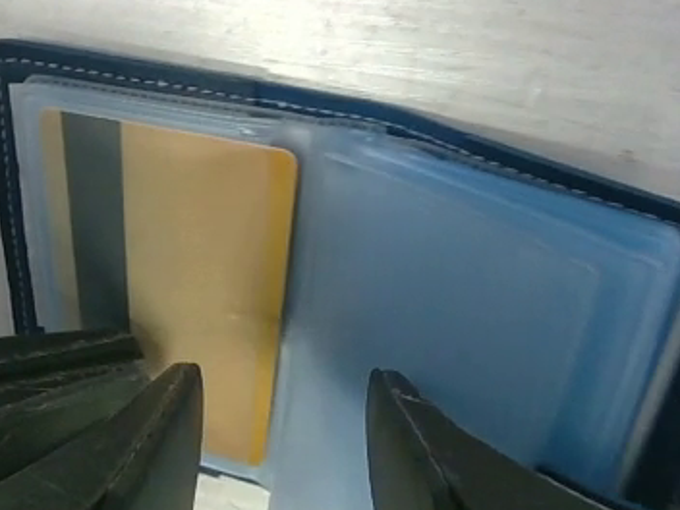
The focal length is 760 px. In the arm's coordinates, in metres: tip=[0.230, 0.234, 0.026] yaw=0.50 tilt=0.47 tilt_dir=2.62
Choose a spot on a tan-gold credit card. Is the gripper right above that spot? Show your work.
Tan-gold credit card: pixel (170, 221)
Spot straight below the gripper: (303, 338)
Gap right in the picture: about -0.029 m
Gap up in the picture: about 0.024 m
Picture right, in the arm's axes = (cos(yaw), sin(yaw)) = (cos(0.50), sin(0.50)) = (0.878, 0.479)
Picture up, in the arm's axes = (-sin(yaw), cos(yaw)) = (-0.479, 0.878)
Move = gap right * picture right + gap up * picture up = -0.029 * (0.878, 0.479) + 0.024 * (-0.479, 0.878) = (-0.037, 0.007) m
Goal = tip + move = (0.230, 0.234) + (-0.037, 0.007) = (0.193, 0.241) m
Length of the move = sqrt((-0.037)^2 + 0.007^2) = 0.038 m
Lined up (within 0.02 m)? 0.038 >= 0.02, so no
